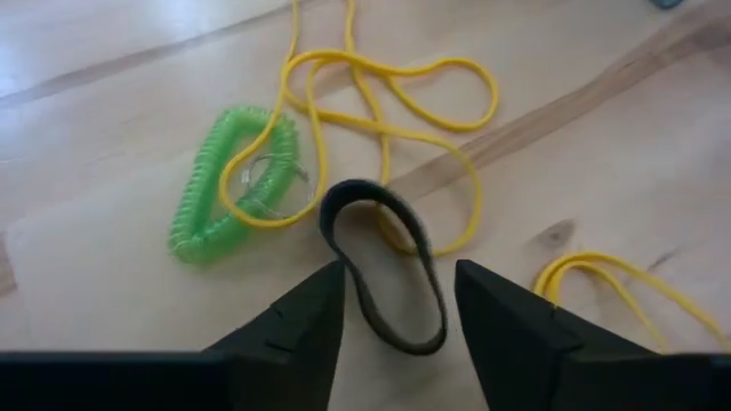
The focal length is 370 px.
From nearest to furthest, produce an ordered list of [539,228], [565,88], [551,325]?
[551,325]
[539,228]
[565,88]

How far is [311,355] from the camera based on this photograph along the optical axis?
0.067 meters

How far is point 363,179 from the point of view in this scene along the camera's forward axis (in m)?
0.123

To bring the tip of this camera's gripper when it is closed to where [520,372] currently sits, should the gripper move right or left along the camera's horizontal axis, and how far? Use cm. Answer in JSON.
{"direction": "right", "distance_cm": 1.9}

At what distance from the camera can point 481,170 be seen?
14.3cm

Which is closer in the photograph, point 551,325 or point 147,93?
point 551,325

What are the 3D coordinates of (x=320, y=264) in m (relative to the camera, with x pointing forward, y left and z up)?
(0.123, 0.016, -0.018)

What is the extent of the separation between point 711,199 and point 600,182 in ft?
0.159

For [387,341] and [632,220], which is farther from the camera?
[632,220]

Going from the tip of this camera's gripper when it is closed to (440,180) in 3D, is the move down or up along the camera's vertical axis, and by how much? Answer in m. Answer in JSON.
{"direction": "up", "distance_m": 0.030}

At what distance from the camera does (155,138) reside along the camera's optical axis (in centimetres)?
13.3

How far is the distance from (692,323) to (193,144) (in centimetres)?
19.1

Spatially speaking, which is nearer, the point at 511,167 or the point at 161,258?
the point at 161,258

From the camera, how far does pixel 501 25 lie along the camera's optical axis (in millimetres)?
174

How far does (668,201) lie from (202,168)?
0.179 meters

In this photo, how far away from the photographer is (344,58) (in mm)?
153

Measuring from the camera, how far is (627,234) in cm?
14.1

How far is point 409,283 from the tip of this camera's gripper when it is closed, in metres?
0.015

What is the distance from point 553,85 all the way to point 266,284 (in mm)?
147

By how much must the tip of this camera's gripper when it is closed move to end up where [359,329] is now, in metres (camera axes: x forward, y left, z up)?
(0.008, 0.013, -0.019)

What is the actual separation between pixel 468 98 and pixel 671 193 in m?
0.091

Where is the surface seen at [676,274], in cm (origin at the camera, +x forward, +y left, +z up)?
(13.7, -11.5, -2.4)

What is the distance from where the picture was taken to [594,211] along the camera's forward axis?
143 mm

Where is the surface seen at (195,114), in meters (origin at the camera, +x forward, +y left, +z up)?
(0.138, 0.065, 0.036)

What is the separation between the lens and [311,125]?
0.141 m

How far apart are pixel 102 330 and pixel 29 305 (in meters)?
0.023

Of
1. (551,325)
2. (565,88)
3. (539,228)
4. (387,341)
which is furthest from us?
(565,88)
